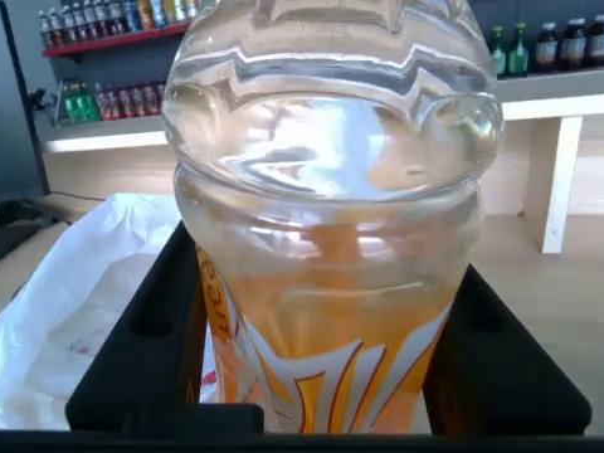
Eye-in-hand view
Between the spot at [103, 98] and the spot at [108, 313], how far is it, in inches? approx. 74.7 inches
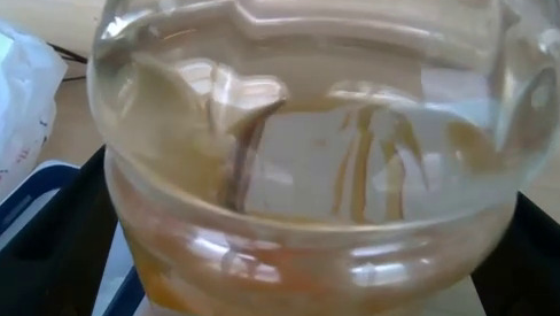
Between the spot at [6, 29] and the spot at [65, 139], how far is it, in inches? approx. 4.3 inches
